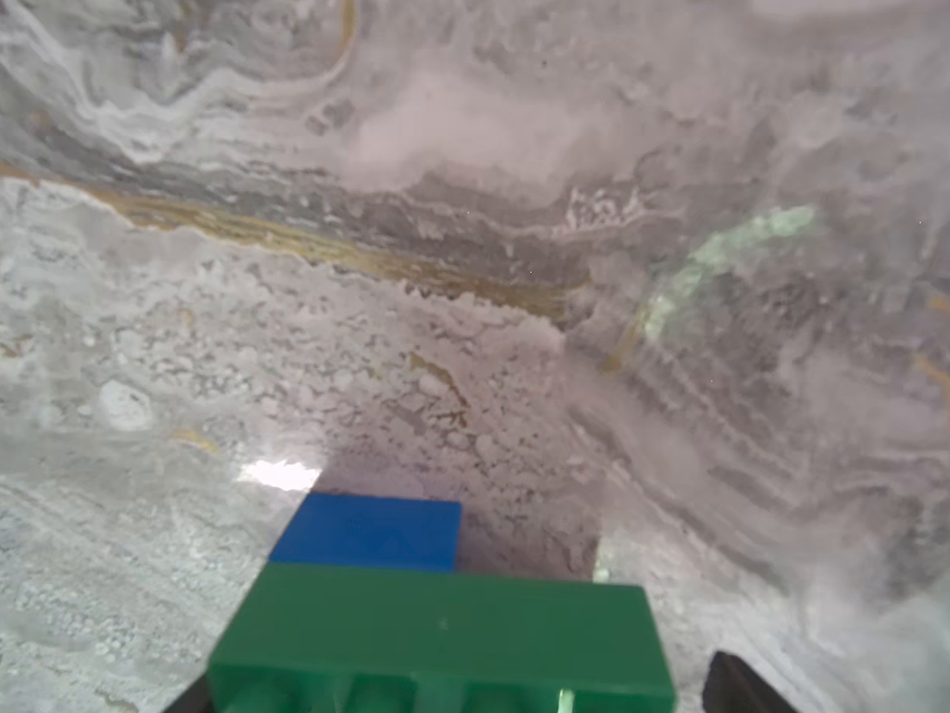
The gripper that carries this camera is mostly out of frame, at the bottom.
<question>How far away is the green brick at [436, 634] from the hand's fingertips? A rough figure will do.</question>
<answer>roughly 3 cm</answer>
